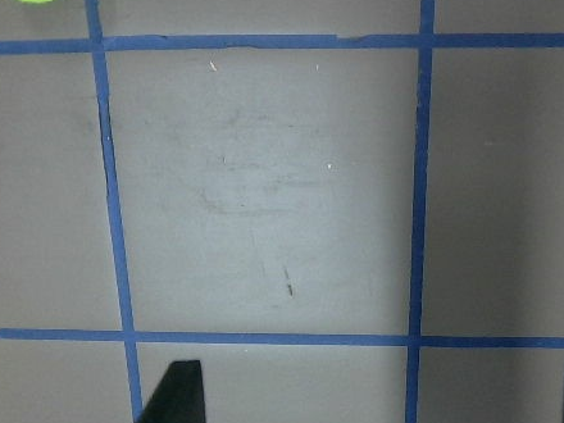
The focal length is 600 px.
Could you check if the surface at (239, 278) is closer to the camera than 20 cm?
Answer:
No.
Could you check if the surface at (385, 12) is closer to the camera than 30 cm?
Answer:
No.
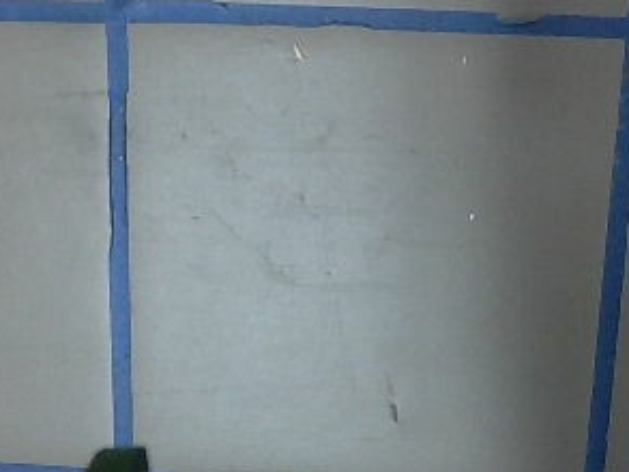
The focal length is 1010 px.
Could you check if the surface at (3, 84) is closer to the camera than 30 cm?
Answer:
No.
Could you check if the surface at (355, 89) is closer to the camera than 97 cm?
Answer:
Yes.
